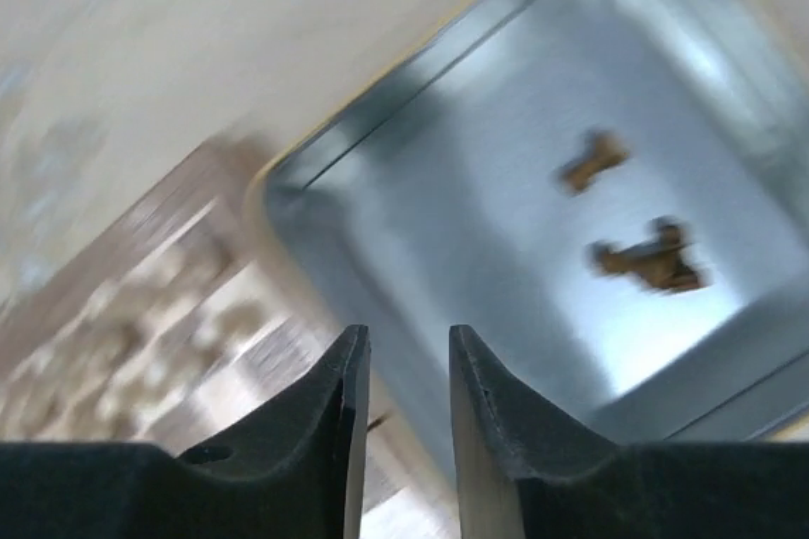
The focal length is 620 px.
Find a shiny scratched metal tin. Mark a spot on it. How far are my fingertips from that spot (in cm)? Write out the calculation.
Where the fingertips would meet: at (408, 337), depth ≈ 15.0 cm
Shiny scratched metal tin: at (431, 223), depth ≈ 27.1 cm
Forward = object depth - fingertip depth = 27.1 - 15.0 = 12.1 cm
Right of the fingertips ≈ 0.9 cm
Down from the fingertips ≈ -3.8 cm
Total distance = √(forward² + right² + down²) = √(12.1² + 0.9² + (-3.8)²) = 12.7 cm
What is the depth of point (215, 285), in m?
0.27
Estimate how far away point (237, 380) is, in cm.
27.2
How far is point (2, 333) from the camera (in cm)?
30.0
